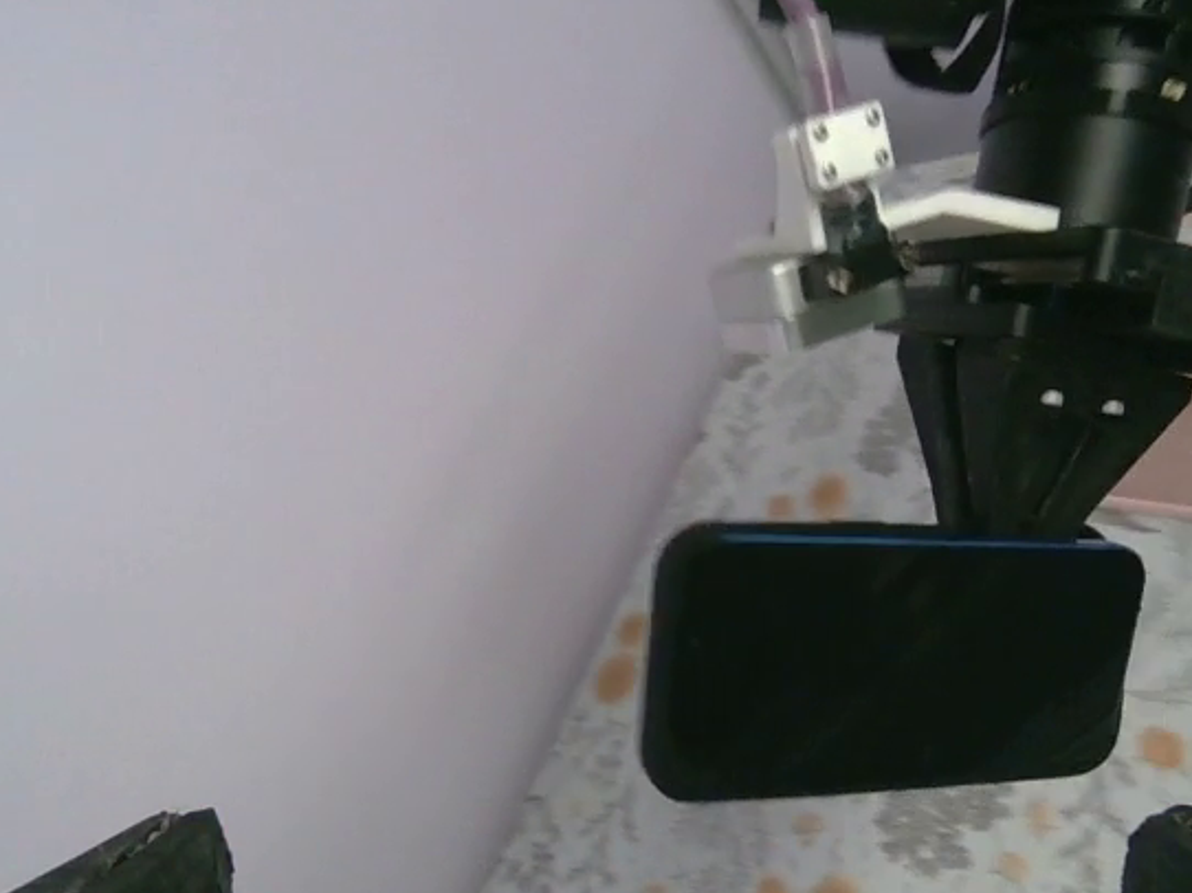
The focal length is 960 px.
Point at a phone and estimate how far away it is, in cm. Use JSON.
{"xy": [880, 658], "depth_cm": 26.1}
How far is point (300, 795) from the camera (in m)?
0.571
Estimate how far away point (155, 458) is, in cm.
49.5
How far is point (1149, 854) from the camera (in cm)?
8.9
